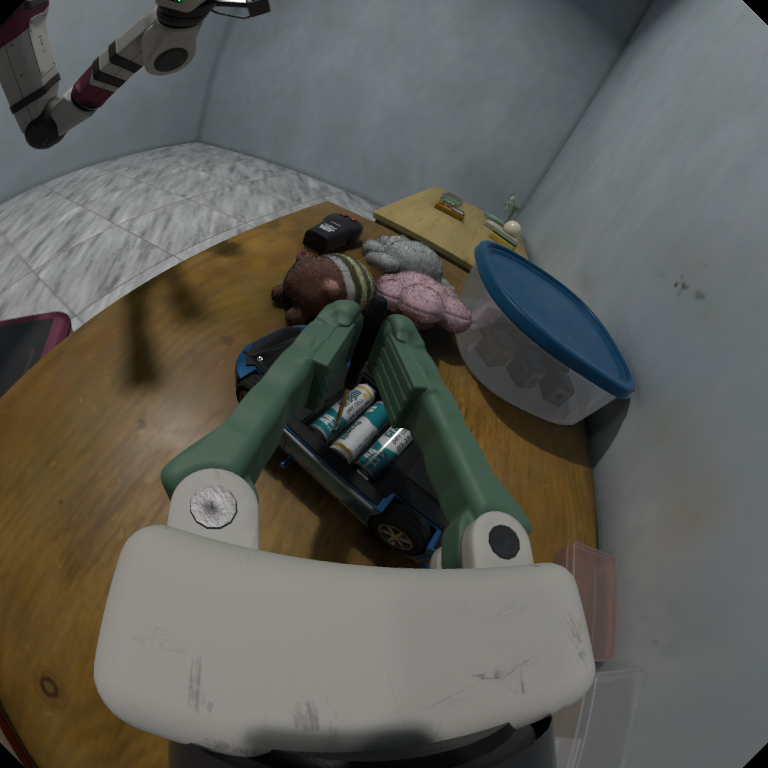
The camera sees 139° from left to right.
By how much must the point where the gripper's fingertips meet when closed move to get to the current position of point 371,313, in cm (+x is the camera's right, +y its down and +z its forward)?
(0.3, -0.6, -1.5)

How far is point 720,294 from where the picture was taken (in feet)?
0.652

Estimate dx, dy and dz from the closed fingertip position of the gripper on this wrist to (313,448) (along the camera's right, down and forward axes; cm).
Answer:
(-2.7, 5.3, 2.0)

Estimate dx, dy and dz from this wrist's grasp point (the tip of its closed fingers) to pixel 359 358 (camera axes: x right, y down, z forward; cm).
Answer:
(-0.2, 1.0, -0.3)

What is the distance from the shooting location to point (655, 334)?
30.0 cm

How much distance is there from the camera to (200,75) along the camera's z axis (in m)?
1.280

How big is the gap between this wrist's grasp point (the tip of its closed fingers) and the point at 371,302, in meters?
0.020

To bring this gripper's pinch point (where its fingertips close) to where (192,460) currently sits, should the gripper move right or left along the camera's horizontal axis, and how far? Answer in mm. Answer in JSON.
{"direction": "left", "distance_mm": 33}

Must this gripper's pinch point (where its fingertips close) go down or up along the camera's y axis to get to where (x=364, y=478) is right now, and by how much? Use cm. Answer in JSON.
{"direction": "down", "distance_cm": 6.9}

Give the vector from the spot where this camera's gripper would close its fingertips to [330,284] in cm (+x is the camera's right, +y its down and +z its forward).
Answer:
(-3.6, -6.1, 11.4)

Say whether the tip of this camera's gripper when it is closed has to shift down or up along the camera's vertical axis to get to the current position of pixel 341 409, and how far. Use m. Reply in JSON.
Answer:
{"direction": "down", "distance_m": 0.033}

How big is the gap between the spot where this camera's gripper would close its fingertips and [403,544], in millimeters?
108

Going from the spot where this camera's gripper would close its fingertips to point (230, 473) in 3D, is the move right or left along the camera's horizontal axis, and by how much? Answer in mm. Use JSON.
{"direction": "left", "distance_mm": 23}

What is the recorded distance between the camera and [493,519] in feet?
0.228

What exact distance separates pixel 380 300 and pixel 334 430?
7.7cm

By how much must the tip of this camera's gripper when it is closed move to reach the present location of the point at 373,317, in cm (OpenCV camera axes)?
(0.4, -0.5, -1.5)

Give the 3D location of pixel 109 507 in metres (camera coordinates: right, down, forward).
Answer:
(-0.155, 0.070, 0.121)

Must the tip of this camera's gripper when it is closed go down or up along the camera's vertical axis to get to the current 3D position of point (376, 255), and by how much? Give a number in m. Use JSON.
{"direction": "up", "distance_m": 0.122}
